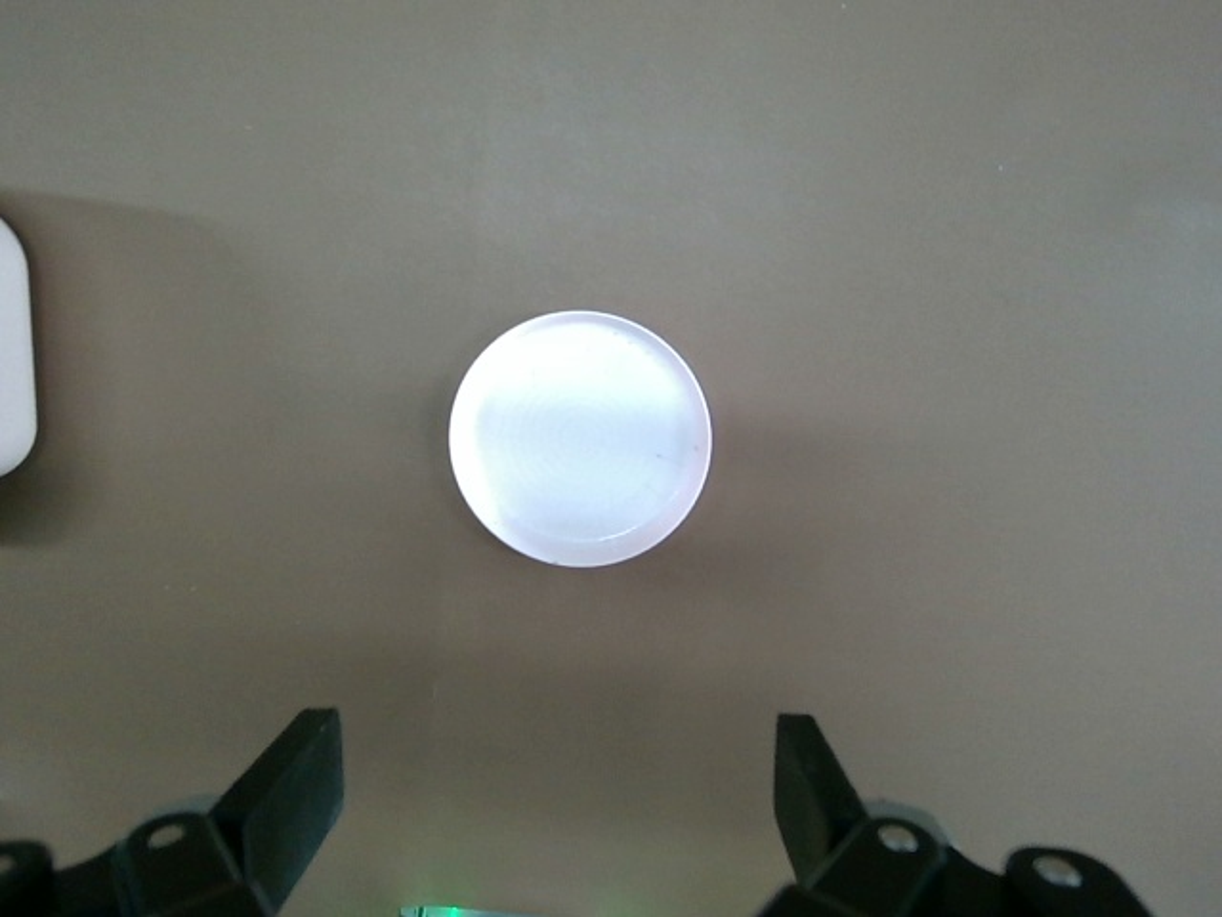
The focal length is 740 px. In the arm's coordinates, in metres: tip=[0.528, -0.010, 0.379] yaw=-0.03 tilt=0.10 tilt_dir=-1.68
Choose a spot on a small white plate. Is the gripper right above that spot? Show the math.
Small white plate: pixel (579, 421)
Where the gripper would land: (598, 433)
Error right in the image ≈ -0.013 m
Error up in the image ≈ 0.009 m
Image right, in the arm's axes = (cos(yaw), sin(yaw)) = (cos(-0.03), sin(-0.03)) = (1.000, -0.030)
Image up, in the arm's axes = (-sin(yaw), cos(yaw)) = (0.030, 1.000)
Move = error right · image right + error up · image up = -0.013 · (1.000, -0.030) + 0.009 · (0.030, 1.000) = (-0.013, 0.009) m
Goal = tip + move = (0.528, -0.010) + (-0.013, 0.009) = (0.515, -0.001) m
Length of the move = √((-0.013)² + 0.009²) = 0.016 m
Lined up (within 0.02 m)? 0.016 < 0.02, so yes
